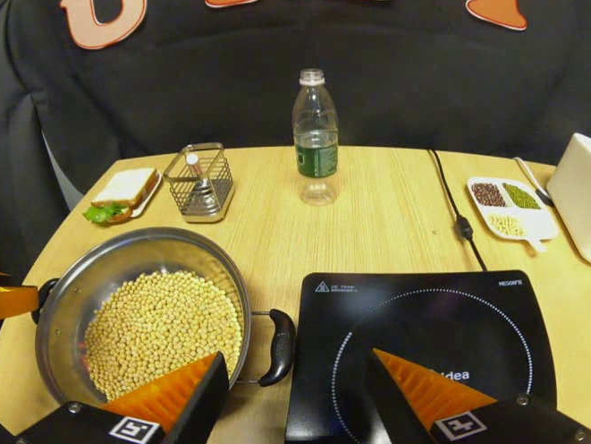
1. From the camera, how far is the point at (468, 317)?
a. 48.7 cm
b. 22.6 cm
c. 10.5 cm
b.
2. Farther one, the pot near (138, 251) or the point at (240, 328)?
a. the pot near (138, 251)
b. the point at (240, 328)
a.
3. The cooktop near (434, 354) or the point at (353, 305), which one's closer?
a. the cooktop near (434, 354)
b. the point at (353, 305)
a.
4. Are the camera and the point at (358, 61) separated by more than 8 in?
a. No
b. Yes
b.
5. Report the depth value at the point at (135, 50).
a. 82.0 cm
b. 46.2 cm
b.
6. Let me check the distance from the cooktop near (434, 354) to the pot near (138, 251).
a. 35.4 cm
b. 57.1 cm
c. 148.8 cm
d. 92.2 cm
a.
